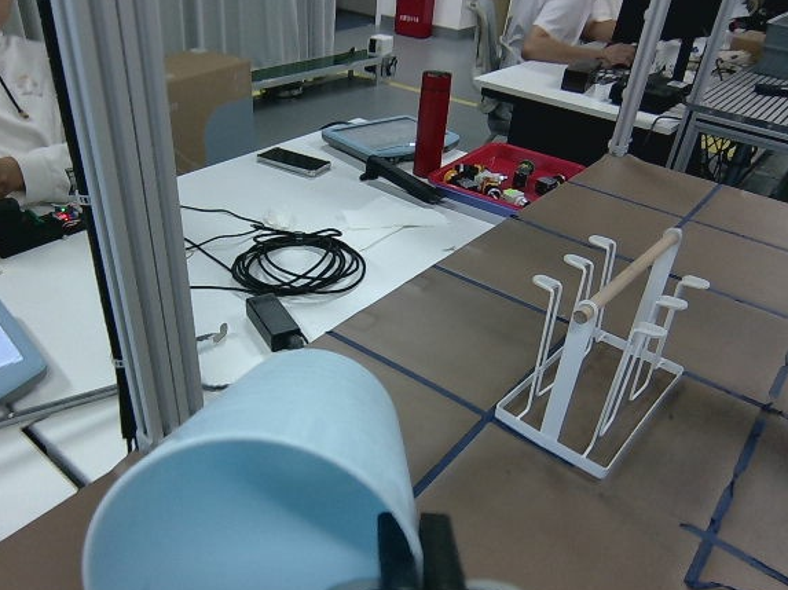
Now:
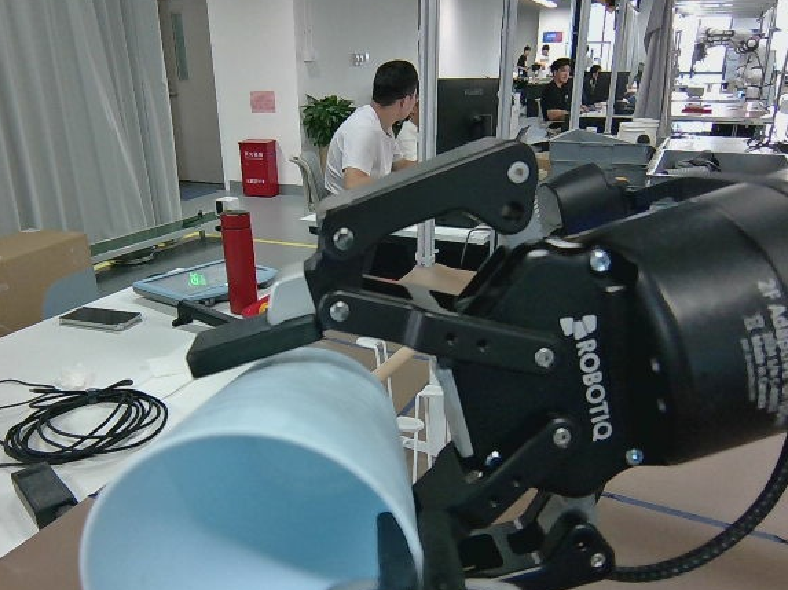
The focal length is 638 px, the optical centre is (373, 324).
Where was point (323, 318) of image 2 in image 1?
moved
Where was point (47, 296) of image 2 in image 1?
[210, 120]
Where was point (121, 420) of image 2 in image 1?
[328, 266]
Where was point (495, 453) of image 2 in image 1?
out of view
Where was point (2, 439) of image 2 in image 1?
[228, 265]
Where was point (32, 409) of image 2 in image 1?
[252, 242]
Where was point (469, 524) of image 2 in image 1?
moved
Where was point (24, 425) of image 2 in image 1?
[246, 256]
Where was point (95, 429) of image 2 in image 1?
[308, 271]
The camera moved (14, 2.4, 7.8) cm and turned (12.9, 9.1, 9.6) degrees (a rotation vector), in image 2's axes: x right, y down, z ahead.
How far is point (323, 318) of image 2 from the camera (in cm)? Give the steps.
Same point in image 1: it moved, so can't triangulate
Depth: about 17.5 cm
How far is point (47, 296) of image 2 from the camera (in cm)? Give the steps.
Same point in image 1: (210, 120)
Lens distortion: small
Corrected for the turn = (210, 120) rotated by (-12.9, -9.1, -9.6) degrees = (85, 301)
Parallax in x = 85 - 47 = 38 px
Pixels from centre = 85 - 373 = -288 px
Depth = (focal length * move right - pixels from centre * move ahead) / parallax = (638 * 14 - (-288) * 7.8) / 38 = (8932 - (-2246.4)) / 38 = 11178.4 / 38 = 294.2 cm
